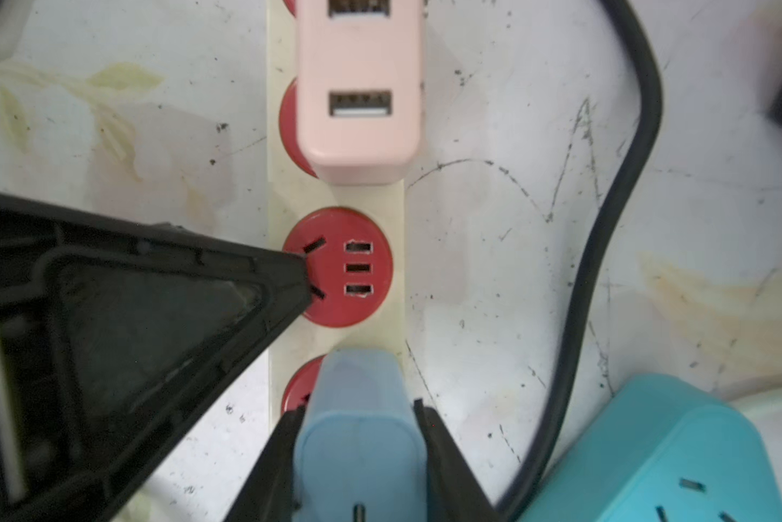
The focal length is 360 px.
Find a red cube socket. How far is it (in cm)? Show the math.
Pixel: (343, 246)
Edge pixels: (323, 209), (360, 321)
Apparent size = sqrt((360 - 323)^2 + (321 - 209)^2) = 118 px
True size ≈ 3.6 cm
Depth = focal length * true size / apparent size = 360 * 3.6 / 118 = 11.0 cm
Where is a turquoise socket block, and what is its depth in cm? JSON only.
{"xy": [663, 482], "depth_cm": 11.7}
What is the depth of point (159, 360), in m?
0.083
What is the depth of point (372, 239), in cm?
11.8
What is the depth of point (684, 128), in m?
0.150
